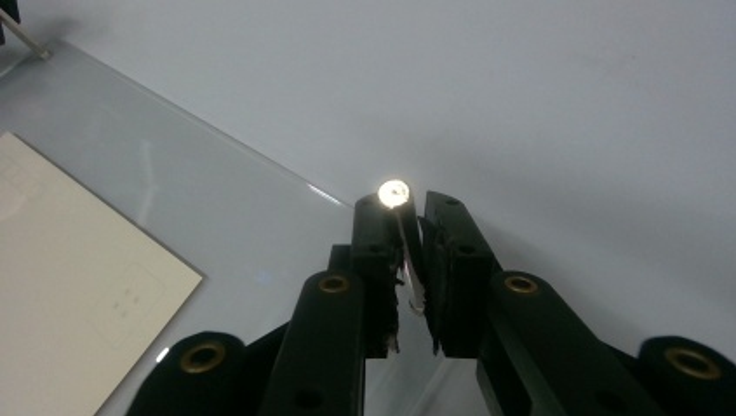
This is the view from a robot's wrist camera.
How far is the point at (51,251) from me, looking through this camera?
Answer: 17.1 cm
Could you estimate how far the point at (700,114) is from the camera?
Answer: 13.3 cm
Which lies at the greater depth: the point at (594,54) or the point at (86,44)?
Answer: The point at (86,44)
